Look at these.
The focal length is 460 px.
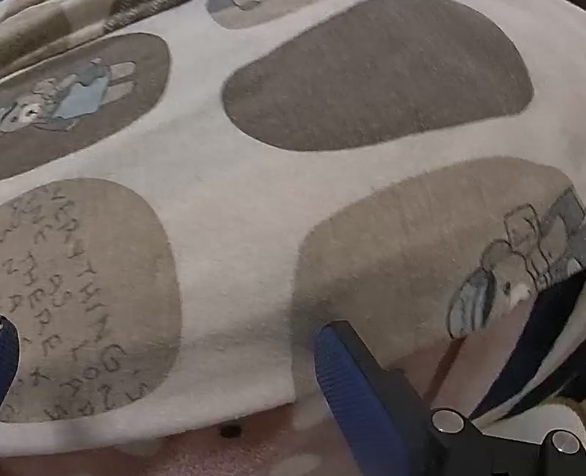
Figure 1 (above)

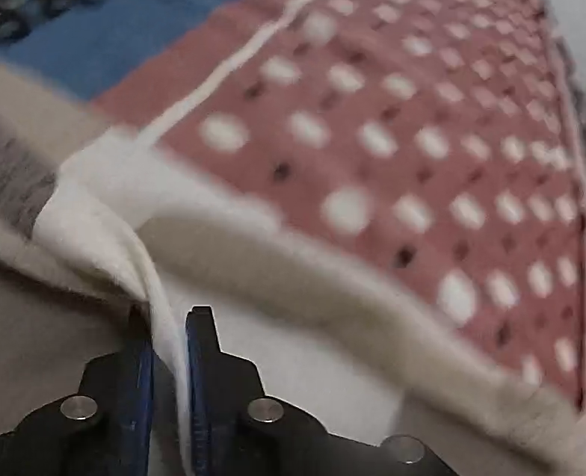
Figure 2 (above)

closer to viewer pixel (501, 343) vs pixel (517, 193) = pixel (501, 343)
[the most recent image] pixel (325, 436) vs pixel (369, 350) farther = pixel (369, 350)
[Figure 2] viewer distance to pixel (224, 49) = 215 mm
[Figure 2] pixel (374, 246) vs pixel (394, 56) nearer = pixel (374, 246)
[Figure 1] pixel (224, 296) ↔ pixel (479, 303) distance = 74 mm
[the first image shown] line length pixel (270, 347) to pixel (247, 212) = 41 mm
